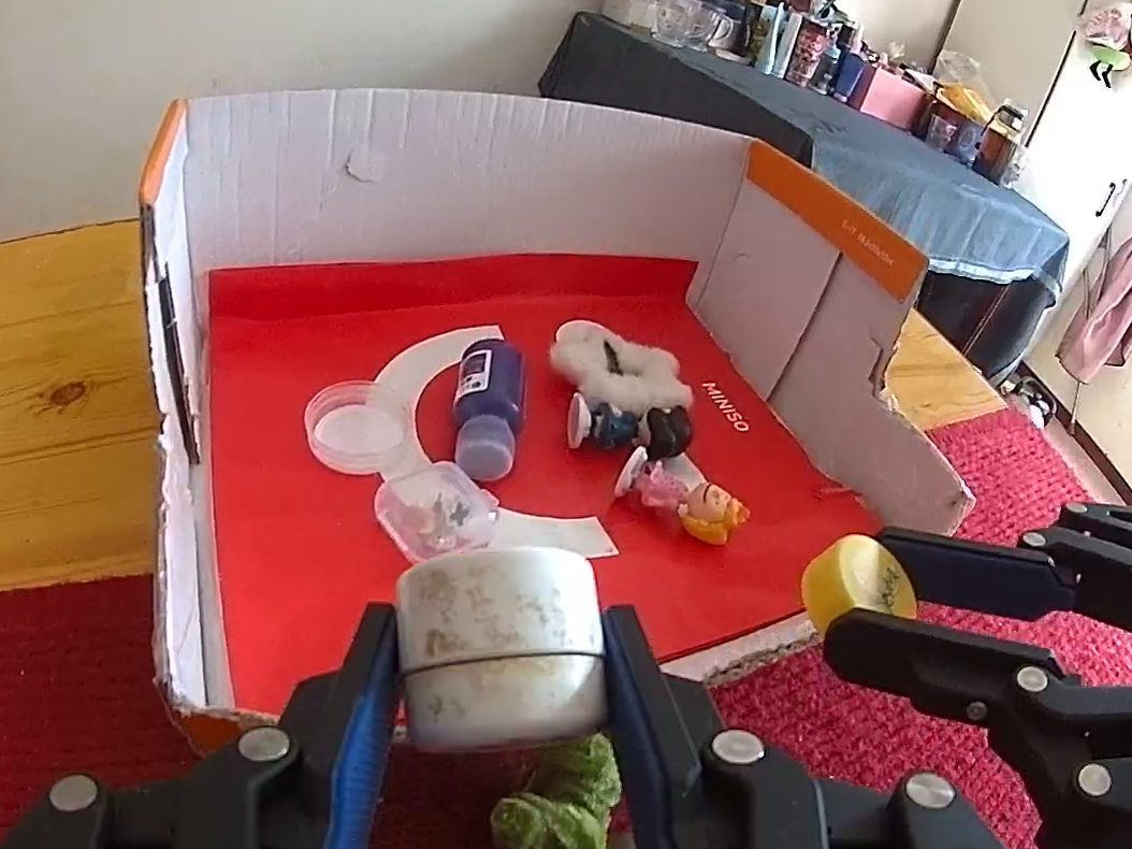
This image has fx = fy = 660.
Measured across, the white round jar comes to 3.2 cm.
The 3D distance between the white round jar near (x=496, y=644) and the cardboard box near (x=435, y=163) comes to 23.4 cm.
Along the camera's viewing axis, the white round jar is 9.5 cm out.
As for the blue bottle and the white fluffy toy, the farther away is the white fluffy toy.
